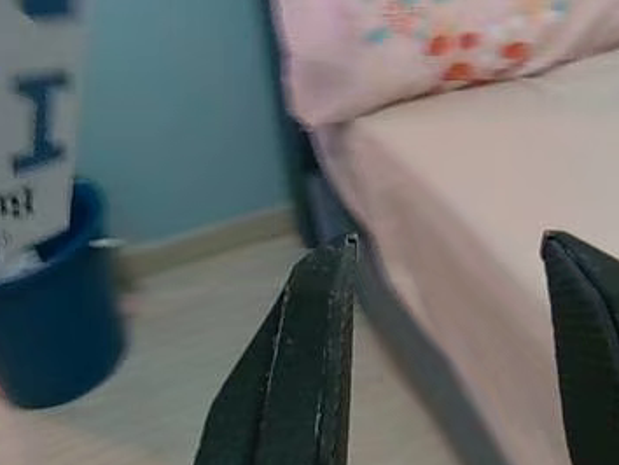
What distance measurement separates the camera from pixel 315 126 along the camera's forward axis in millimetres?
996

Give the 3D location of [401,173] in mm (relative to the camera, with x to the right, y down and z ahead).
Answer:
(113, -72, 856)

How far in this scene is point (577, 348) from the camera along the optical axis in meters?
0.09

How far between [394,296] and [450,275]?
14.2cm

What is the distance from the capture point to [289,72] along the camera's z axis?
1026 millimetres

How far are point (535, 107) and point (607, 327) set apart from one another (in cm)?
88.3

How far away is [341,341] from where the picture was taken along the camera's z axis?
0.09 m

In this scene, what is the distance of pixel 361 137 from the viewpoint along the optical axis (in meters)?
0.95

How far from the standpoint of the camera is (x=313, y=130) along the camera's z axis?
1.01m

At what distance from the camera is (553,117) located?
0.87m

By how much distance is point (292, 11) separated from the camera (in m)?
1.01

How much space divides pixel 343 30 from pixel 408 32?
0.09m

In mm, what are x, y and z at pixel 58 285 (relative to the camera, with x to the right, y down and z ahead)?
(-348, 72, 1042)

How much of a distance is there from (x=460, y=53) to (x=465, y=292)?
36.5 cm

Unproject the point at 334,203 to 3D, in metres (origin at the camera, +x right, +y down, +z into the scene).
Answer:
(0.043, -0.048, 1.156)

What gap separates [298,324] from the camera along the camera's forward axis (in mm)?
86
